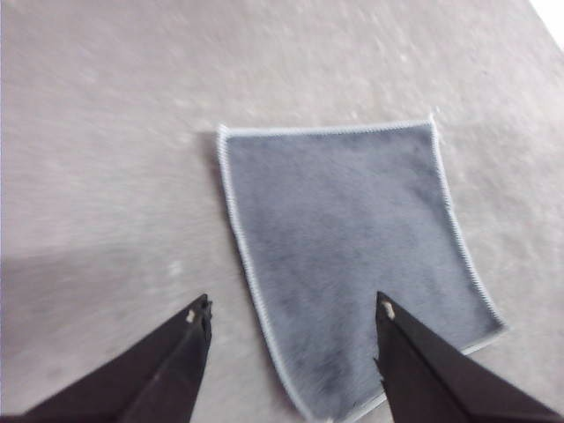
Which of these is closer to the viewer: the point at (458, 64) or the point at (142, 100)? The point at (142, 100)
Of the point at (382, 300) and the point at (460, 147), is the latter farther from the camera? Yes
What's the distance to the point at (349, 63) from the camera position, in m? 0.470 m
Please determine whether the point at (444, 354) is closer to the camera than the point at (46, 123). Yes
